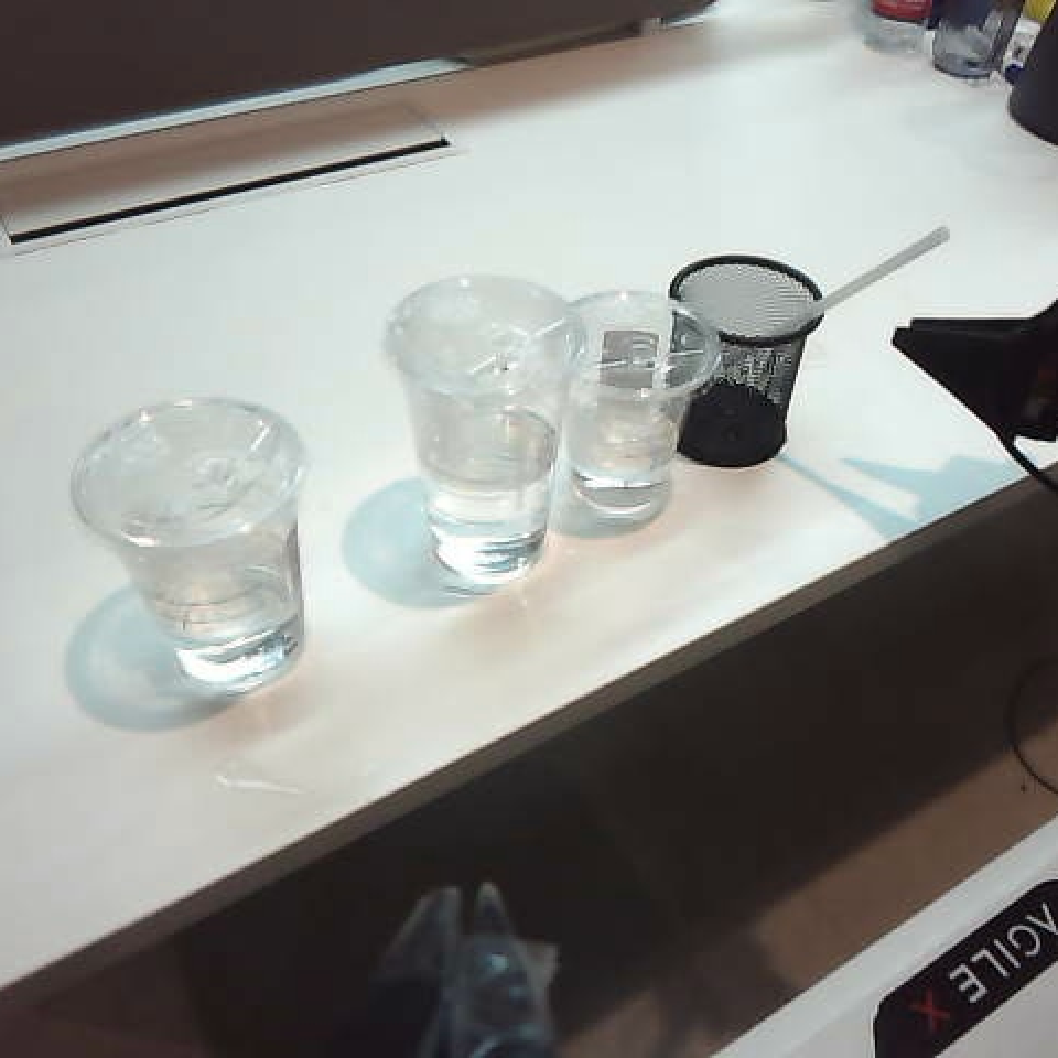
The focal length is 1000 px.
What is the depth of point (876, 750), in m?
1.346
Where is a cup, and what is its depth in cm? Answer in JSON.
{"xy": [188, 486], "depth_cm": 43.1}
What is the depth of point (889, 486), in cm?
63.1
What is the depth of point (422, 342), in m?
0.467
